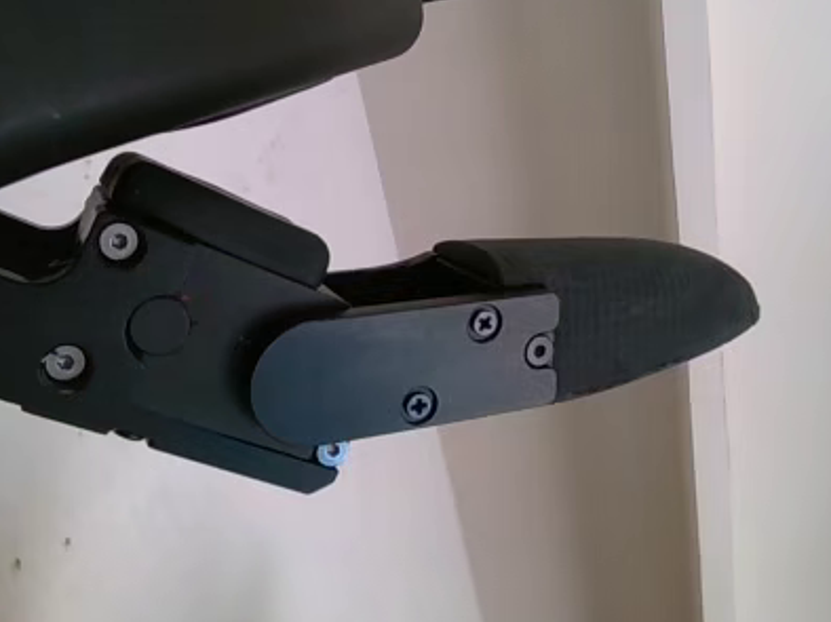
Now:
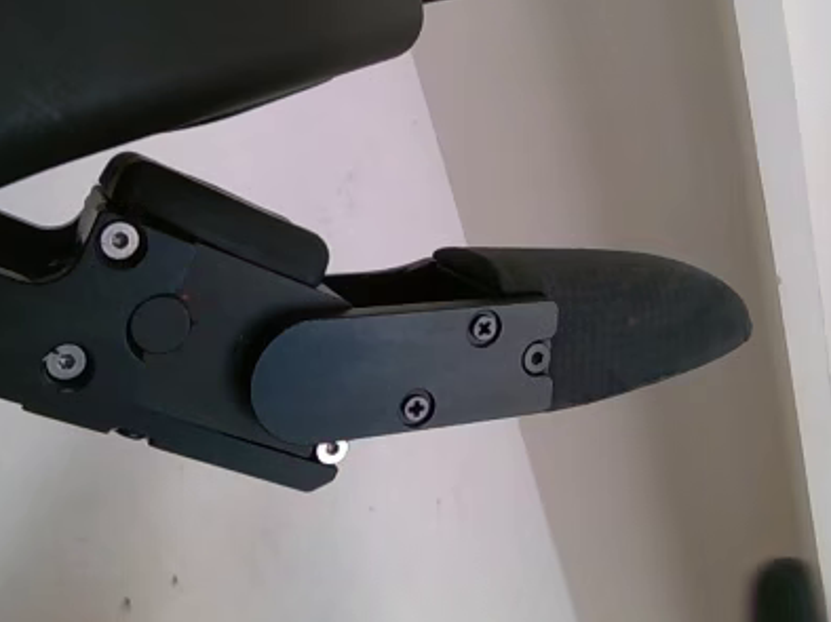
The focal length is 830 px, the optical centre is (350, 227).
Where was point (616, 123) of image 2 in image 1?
[541, 105]
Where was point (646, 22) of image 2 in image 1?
[576, 8]
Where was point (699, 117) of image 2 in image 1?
[619, 105]
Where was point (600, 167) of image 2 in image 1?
[521, 146]
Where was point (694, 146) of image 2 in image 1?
[613, 133]
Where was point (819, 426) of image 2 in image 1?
[705, 405]
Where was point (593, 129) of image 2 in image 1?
[518, 109]
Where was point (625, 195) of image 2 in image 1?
[544, 175]
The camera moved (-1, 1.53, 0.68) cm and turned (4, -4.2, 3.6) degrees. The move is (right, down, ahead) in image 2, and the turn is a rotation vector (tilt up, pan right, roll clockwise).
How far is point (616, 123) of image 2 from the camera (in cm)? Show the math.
In image 1: (541, 105)
Lens distortion: small
With the camera's turn undone = (541, 105) rotated by (-4, 4.2, -3.6) degrees = (598, 148)
Parallax in y = 148 − 123 = 25 px
Pixels from centre = 148 − 227 = -79 px
Depth = (focal length × move down − pixels from centre × move ahead) ÷ parallax = (830 × 1.53 − (-79) × 0.68) ÷ 25 = (1269.9 − (-53.72)) ÷ 25 = 1323.62 ÷ 25 = 52.9 cm
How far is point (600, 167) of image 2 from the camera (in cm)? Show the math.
In image 1: (521, 146)
Lens distortion: small
With the camera's turn undone = (521, 146) rotated by (-4, 4.2, -3.6) degrees = (581, 191)
Parallax in y = 191 − 167 = 24 px
Pixels from centre = 191 − 227 = -36 px
Depth = (focal length × move down − pixels from centre × move ahead) ÷ parallax = (830 × 1.53 − (-36) × 0.68) ÷ 24 = (1269.9 − (-24.48)) ÷ 24 = 1294.38 ÷ 24 = 53.9 cm
